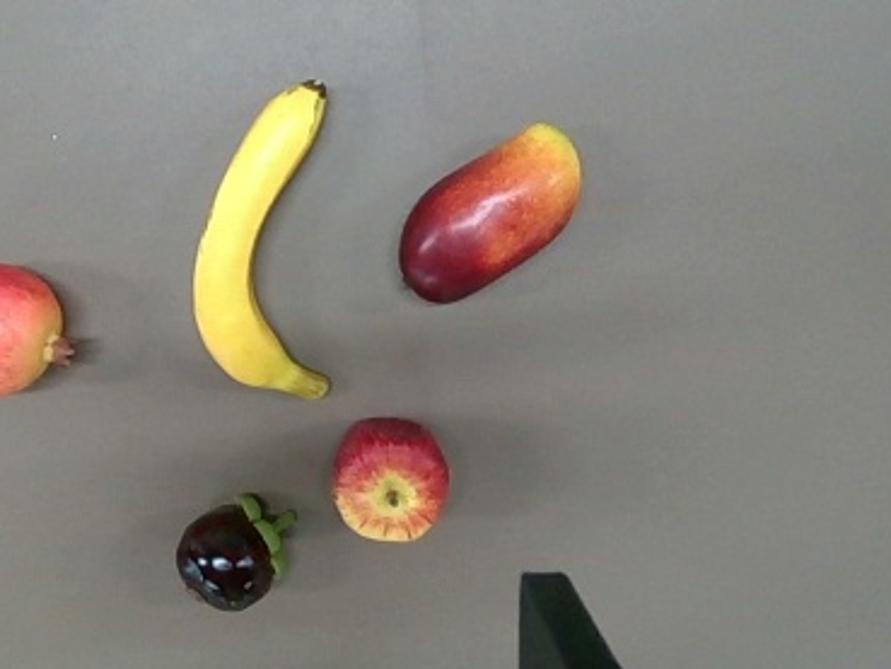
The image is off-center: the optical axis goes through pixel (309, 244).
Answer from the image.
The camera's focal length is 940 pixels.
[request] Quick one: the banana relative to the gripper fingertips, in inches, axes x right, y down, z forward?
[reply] (-1.2, -0.3, 15.3)
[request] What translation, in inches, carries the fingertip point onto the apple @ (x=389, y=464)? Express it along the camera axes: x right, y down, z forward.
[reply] (2.2, 2.5, 14.7)
